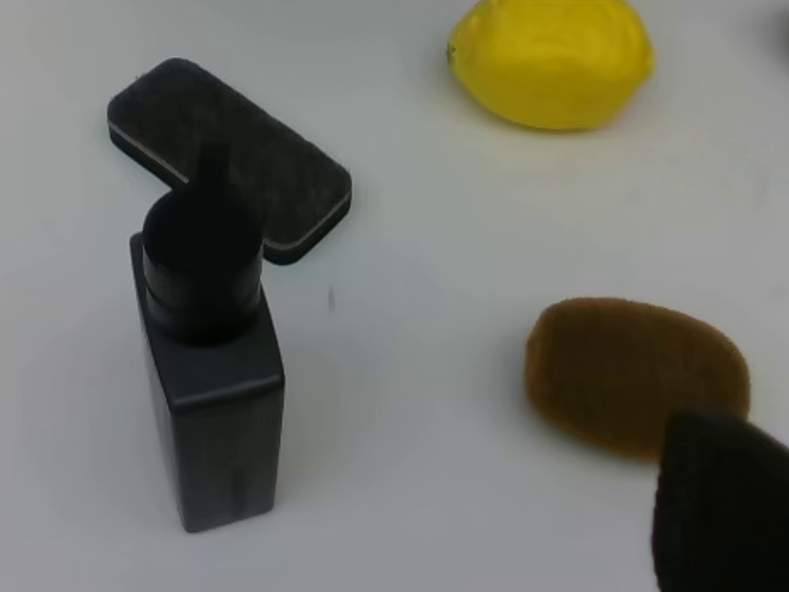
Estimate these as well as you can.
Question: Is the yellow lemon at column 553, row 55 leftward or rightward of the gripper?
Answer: right

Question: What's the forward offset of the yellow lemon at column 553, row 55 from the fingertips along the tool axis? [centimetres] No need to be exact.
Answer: 33cm

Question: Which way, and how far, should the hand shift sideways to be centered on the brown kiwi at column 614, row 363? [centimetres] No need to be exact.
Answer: 12cm to the right

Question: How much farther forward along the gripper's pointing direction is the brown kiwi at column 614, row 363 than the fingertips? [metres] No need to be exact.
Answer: 0.22m

